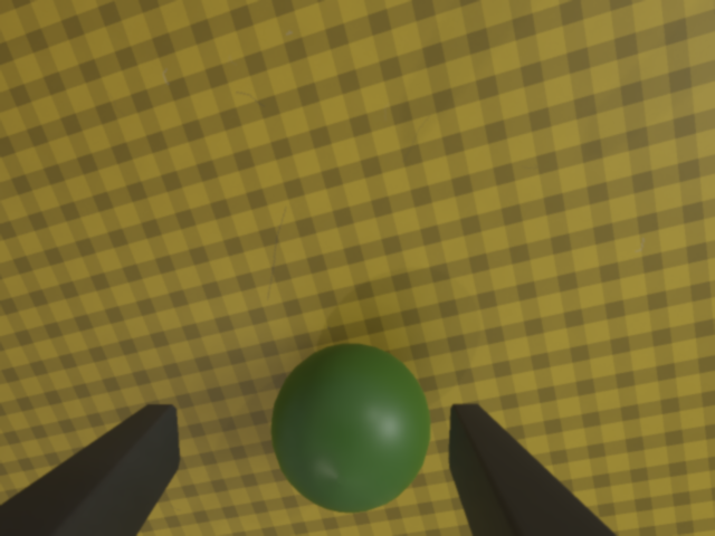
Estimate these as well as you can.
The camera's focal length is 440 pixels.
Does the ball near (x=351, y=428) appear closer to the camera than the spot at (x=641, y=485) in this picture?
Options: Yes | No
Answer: Yes
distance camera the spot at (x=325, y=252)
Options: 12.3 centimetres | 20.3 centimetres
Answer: 20.3 centimetres
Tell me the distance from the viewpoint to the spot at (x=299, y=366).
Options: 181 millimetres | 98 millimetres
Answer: 181 millimetres
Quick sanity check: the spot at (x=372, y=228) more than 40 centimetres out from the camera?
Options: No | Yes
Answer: No
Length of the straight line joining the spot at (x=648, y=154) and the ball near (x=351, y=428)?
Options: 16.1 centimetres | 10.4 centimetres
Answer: 16.1 centimetres
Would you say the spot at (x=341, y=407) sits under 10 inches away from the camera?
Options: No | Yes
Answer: Yes
